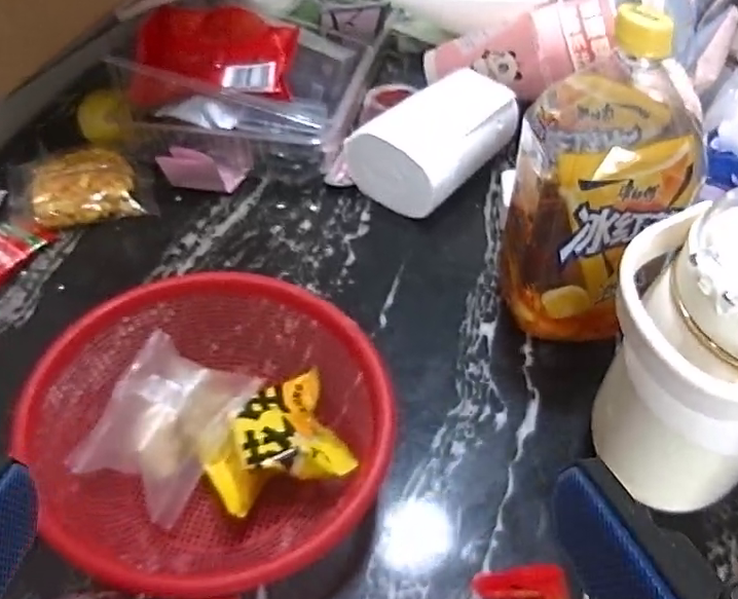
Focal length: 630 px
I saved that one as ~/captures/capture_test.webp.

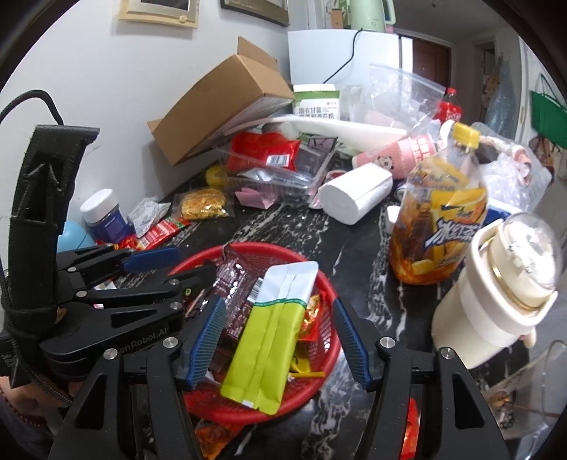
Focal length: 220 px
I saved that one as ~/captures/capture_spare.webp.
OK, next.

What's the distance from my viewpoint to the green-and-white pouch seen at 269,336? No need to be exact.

0.15 m.

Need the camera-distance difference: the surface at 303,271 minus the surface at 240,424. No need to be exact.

0.07 m.

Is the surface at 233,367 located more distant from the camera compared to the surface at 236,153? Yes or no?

No.

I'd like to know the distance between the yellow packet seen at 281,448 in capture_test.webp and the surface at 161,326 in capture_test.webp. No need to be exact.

0.10 m.

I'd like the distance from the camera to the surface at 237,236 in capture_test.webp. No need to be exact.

0.44 m.

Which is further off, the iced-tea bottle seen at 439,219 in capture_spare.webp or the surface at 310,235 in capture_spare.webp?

The surface at 310,235 in capture_spare.webp.

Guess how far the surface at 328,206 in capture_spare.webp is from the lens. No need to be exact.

0.35 m.

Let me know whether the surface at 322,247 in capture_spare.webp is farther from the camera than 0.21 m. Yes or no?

Yes.

